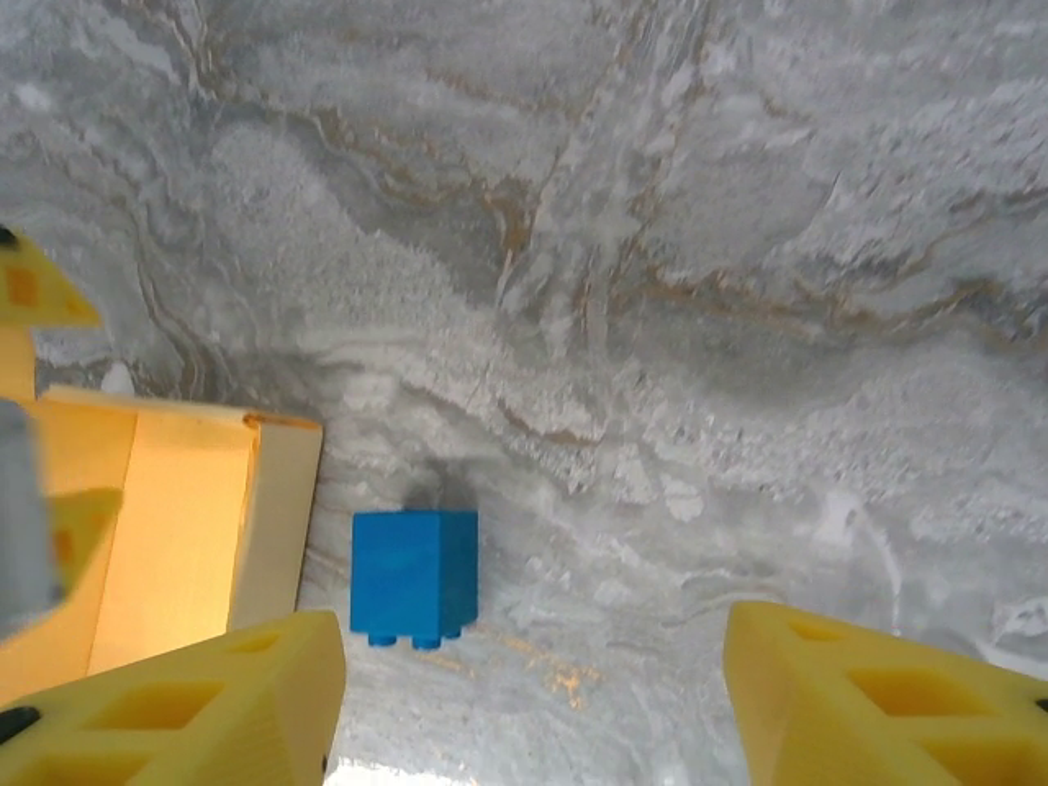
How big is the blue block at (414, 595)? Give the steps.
True size ~ 4.3 cm
Edge pixels: (414, 510), (414, 645)
Apparent size = 645 - 510 = 135 px
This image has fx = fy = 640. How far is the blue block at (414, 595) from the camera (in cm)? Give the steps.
Depth = focal length * true size / apparent size = 640 * 4.3 / 135 = 20.4 cm
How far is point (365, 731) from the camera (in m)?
0.231
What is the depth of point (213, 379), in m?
0.276
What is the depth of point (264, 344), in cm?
27.0
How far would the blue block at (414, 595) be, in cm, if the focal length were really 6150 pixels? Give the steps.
Depth = focal length * true size / apparent size = 6150 * 4.3 / 135 = 195.9 cm
